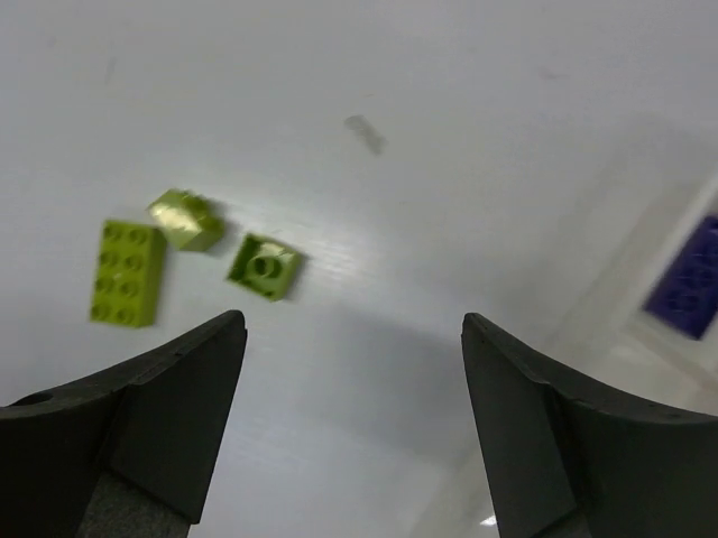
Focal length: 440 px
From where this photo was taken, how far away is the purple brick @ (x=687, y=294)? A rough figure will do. 24 centimetres
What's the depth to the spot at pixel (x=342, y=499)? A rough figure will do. 27 centimetres
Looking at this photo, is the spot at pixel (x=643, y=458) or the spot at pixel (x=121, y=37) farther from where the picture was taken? the spot at pixel (x=121, y=37)
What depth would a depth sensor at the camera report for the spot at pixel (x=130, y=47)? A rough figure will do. 29 centimetres
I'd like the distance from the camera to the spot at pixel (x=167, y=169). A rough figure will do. 28 centimetres
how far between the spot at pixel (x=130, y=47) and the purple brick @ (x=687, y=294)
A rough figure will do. 37 centimetres
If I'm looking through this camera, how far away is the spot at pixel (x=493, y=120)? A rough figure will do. 27 centimetres
